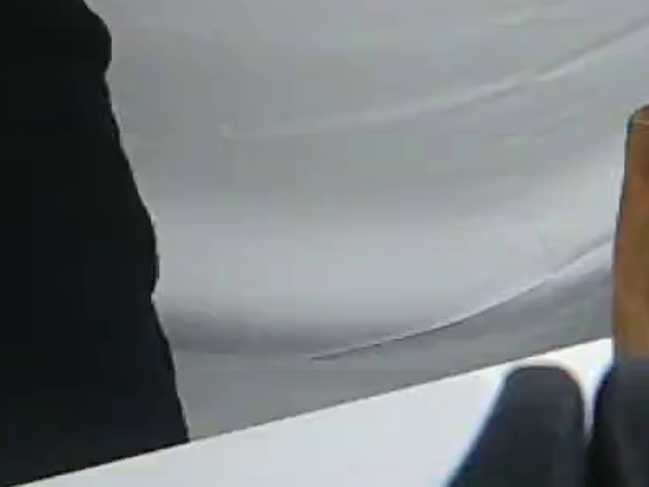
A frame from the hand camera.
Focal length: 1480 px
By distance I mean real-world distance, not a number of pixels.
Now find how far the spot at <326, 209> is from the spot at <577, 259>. I get 28.8 centimeters.
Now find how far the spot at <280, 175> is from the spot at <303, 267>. I get 10.9 centimeters.
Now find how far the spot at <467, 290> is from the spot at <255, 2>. I get 41.3 centimeters.
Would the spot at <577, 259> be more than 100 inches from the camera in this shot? No.
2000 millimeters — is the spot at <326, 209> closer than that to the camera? Yes.
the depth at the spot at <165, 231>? It's roughly 133.0 centimeters from the lens.
